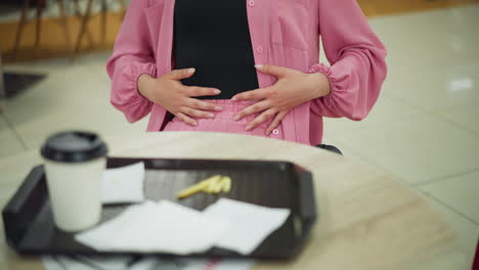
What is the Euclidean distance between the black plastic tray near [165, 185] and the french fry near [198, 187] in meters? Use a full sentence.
distance from the black plastic tray near [165, 185] to the french fry near [198, 187] is roughly 0.06 m
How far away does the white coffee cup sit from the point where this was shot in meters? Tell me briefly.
The depth of the white coffee cup is 1.16 m.
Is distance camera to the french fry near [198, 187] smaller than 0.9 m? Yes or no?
No.
